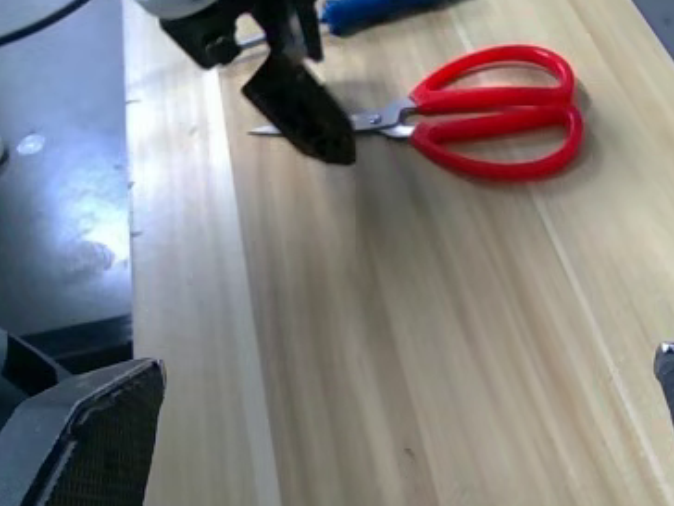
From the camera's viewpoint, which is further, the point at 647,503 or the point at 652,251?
the point at 652,251

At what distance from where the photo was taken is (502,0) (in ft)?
1.365

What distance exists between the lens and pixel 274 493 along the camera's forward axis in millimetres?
259

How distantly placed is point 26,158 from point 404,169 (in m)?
1.212

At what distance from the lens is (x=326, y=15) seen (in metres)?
0.425

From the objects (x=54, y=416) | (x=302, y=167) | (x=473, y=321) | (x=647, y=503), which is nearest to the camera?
(x=54, y=416)

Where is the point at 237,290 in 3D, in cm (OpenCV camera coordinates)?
(-4.3, 1.6, 31.7)

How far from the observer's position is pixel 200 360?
297mm

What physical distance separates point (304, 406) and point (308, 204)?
103 mm

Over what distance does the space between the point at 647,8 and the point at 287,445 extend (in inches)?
11.74

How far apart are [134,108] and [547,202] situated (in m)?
0.220

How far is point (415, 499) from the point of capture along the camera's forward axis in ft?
0.824

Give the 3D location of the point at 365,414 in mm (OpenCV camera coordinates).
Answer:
(11, 61, 273)

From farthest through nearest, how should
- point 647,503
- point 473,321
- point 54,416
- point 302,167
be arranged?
point 302,167
point 473,321
point 647,503
point 54,416

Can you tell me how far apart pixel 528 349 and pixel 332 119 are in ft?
0.452

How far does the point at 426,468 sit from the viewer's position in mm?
258

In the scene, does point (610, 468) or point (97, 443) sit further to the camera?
point (610, 468)

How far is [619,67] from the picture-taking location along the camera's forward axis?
374 millimetres

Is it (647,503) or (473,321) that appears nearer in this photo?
(647,503)

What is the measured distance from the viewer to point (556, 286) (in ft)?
0.974

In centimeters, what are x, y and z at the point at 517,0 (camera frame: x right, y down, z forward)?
(10.0, -13.8, 41.4)

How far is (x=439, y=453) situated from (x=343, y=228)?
0.115 meters

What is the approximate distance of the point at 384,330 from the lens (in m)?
0.295
